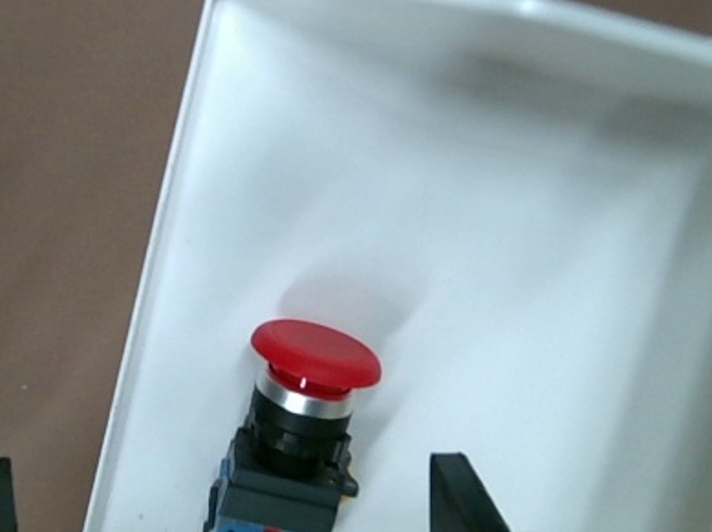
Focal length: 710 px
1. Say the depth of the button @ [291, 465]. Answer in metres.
0.215 metres
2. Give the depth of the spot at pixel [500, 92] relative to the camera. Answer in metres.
0.215 metres
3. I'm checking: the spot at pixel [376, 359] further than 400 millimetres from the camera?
no
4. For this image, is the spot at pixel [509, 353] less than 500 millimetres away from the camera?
yes
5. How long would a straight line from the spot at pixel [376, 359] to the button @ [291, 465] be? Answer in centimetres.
4.1 centimetres
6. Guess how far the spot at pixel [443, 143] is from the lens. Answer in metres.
0.219 metres
